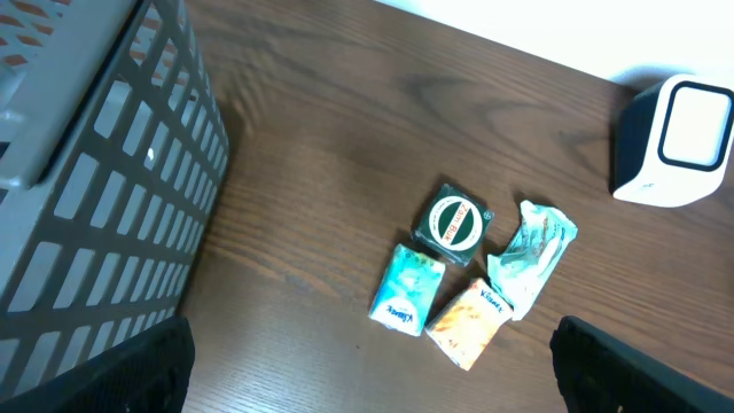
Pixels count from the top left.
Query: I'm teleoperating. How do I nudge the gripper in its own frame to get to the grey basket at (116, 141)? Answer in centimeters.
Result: left by 11.1 / up by 2.7 / forward by 8.7
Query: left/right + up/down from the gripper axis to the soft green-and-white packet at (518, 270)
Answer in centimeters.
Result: right by 14.5 / down by 14.3
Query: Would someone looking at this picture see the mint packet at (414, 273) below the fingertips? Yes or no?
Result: no
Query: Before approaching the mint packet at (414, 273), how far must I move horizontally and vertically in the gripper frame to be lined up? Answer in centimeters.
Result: right by 4.3 / down by 14.2
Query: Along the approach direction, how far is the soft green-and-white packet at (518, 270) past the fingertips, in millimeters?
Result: 228
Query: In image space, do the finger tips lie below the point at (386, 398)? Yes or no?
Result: no
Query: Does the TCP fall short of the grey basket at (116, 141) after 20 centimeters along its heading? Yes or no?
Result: no
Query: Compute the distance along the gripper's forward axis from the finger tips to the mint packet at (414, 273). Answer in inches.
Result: 8.8
